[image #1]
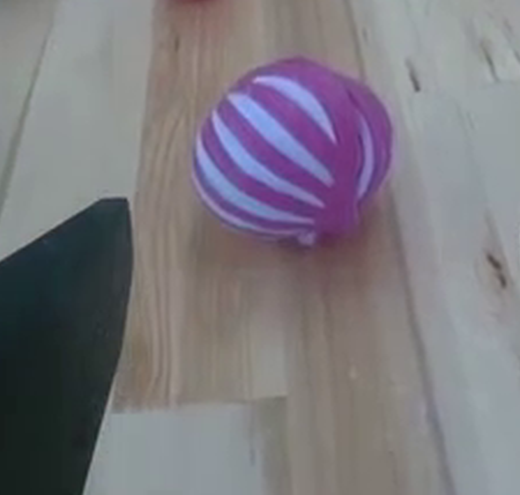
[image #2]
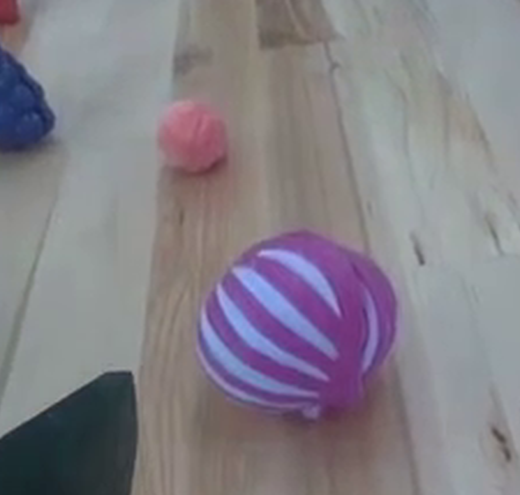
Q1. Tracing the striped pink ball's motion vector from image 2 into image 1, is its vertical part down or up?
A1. up

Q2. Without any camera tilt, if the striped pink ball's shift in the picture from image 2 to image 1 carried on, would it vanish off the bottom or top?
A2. top

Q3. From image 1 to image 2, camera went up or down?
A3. up

